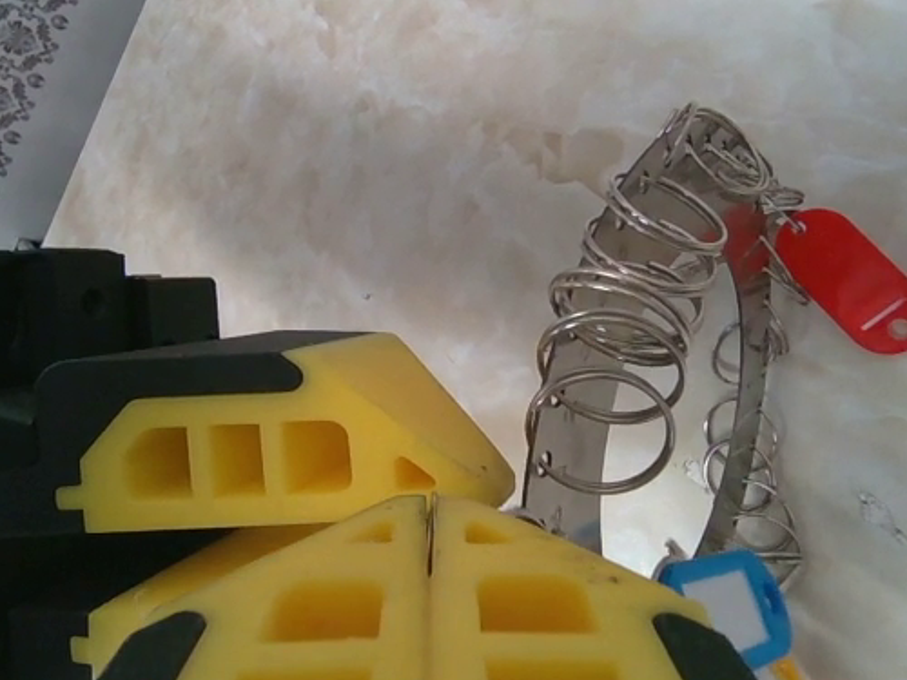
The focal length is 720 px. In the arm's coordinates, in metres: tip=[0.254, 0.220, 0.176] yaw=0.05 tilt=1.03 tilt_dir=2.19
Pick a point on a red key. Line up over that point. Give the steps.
Red key: pixel (849, 276)
Going straight down, the gripper lands at: (801, 528)
Offset right in the picture ≈ 0.029 m
Offset up in the picture ≈ 0.068 m
Picture right, in the arm's axes = (cos(yaw), sin(yaw)) = (cos(0.05), sin(0.05)) = (0.999, 0.050)
Picture up, in the arm's axes = (-sin(yaw), cos(yaw)) = (-0.050, 0.999)
Move = offset right * picture right + offset up * picture up = 0.029 * (0.999, 0.050) + 0.068 * (-0.050, 0.999) = (0.026, 0.069) m
Target = tip + move = (0.254, 0.220) + (0.026, 0.069) = (0.280, 0.289) m
Length of the move = sqrt(0.026^2 + 0.069^2) = 0.074 m
Lined up before the move (within 0.02 m)? 0.074 >= 0.02, so no
